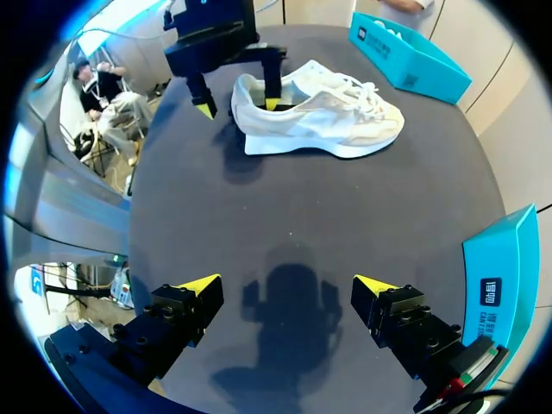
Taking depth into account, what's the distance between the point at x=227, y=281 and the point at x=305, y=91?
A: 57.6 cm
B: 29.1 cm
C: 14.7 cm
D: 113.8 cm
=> B
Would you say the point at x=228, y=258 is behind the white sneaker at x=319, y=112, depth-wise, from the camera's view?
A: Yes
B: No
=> A
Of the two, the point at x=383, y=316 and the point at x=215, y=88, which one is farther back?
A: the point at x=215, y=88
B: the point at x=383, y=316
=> A
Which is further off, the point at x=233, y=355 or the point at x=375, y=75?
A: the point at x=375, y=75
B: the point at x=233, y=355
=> A
